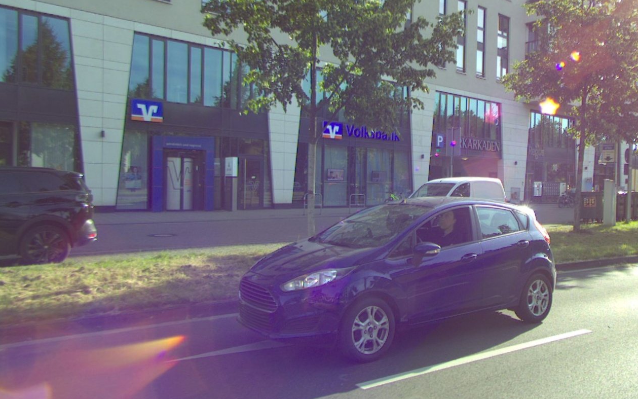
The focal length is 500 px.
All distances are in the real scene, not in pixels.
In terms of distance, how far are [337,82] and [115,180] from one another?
545 inches

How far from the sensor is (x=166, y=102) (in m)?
21.4

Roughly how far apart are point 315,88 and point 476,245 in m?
5.15

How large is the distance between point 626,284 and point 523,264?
3.85 meters

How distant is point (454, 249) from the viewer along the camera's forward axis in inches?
201

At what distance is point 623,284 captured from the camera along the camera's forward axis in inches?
318

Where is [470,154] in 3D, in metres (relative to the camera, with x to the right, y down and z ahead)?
(10.18, -2.88, 32.83)

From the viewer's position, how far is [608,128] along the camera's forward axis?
13979 millimetres

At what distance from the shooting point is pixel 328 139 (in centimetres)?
2592

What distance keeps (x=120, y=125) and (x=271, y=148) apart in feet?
21.4

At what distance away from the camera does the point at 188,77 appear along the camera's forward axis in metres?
21.8

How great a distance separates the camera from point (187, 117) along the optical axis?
2189 cm

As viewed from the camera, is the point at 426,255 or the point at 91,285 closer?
the point at 426,255

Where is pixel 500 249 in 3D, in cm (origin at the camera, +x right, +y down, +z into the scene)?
(202, 53, 541)

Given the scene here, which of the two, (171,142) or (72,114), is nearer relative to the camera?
(72,114)

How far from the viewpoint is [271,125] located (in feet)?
78.5

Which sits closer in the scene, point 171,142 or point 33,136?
point 33,136

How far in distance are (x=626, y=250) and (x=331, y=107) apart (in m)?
7.68

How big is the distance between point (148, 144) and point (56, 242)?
12.4 m

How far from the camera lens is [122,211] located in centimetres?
2065

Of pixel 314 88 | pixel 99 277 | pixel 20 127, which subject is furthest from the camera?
pixel 20 127

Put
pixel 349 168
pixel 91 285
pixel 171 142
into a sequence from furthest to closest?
pixel 349 168, pixel 171 142, pixel 91 285

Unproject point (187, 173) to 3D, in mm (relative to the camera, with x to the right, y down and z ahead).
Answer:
(-5488, -1050, 21967)
